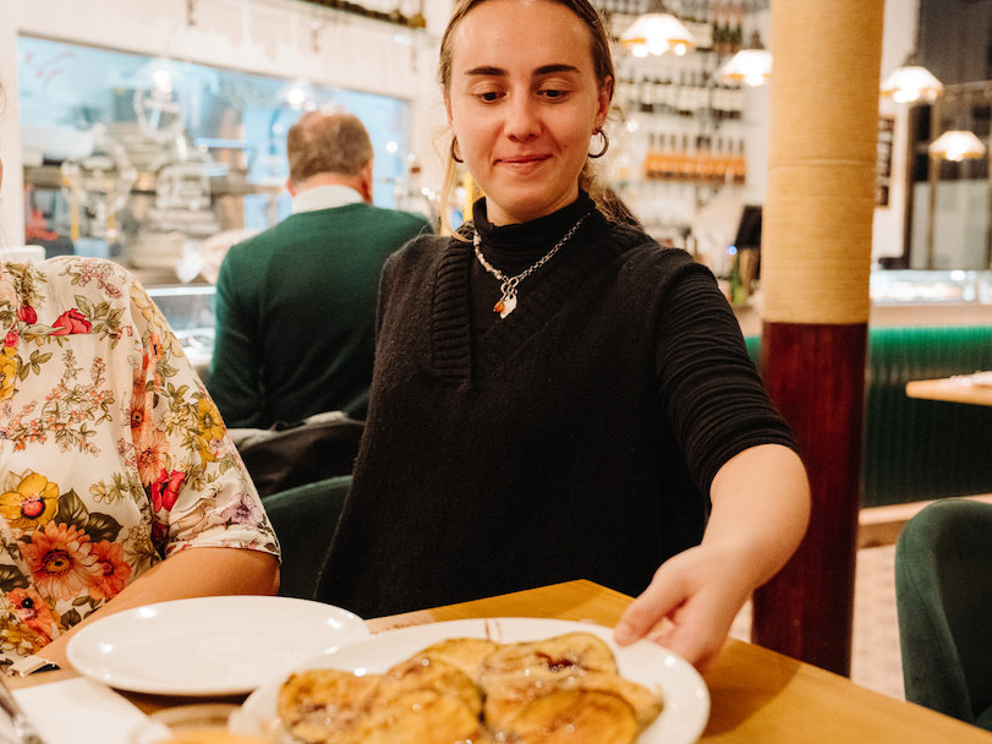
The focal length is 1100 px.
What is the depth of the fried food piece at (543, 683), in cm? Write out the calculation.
Edge pixels: (485, 700), (661, 698)
True size ≈ 14.3 cm
Apparent size = √((661 - 485)² + (700 - 698)²) = 176 px
Depth = focal length · true size / apparent size = 1100 · 14.3 / 176 = 89.4 cm
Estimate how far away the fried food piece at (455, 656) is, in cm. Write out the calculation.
Edge pixels: (424, 649), (479, 677)
True size ≈ 5.6 cm
Apparent size = √((479 - 424)² + (677 - 649)²) = 62 px
Depth = focal length · true size / apparent size = 1100 · 5.6 / 62 = 99.4 cm
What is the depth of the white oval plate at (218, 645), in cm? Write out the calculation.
Edge pixels: (65, 651), (370, 634)
True size ≈ 31.4 cm
Apparent size = √((370 - 65)² + (651 - 634)²) = 305 px
Depth = focal length · true size / apparent size = 1100 · 31.4 / 305 = 113.2 cm
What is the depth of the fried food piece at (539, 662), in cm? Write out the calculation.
Edge pixels: (482, 667), (613, 654)
True size ≈ 11.6 cm
Apparent size = √((613 - 482)² + (667 - 654)²) = 132 px
Depth = focal length · true size / apparent size = 1100 · 11.6 / 132 = 96.7 cm
